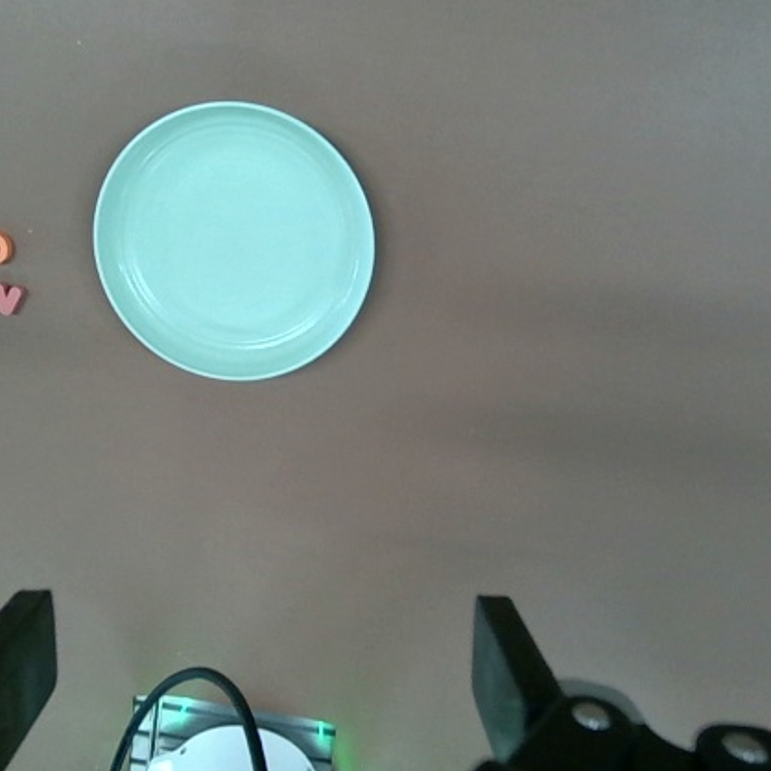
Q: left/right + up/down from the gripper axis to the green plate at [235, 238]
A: left by 4.6cm and up by 10.0cm
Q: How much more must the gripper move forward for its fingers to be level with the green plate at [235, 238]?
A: about 37.3cm
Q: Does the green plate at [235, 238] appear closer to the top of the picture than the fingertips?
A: yes
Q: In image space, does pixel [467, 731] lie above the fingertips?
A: no
